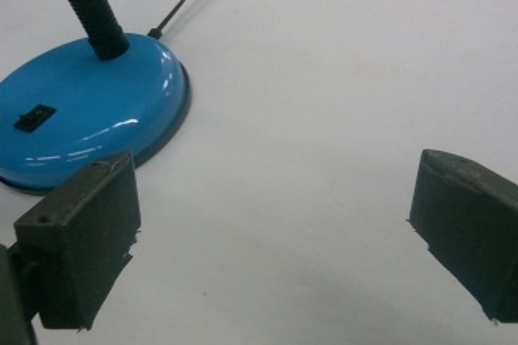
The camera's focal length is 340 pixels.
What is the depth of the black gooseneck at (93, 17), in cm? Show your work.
True span ≈ 2.1 cm
Opposite edges: (81, 24), (111, 9)
Span in the image = √((111 − 81)² + (24 − 9)²) = 34 px
Depth = focal length × true span / span in the image = 340 × 2.1 / 34 = 21.0 cm
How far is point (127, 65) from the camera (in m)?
0.23
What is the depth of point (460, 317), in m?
0.13
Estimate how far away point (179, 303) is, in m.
0.15
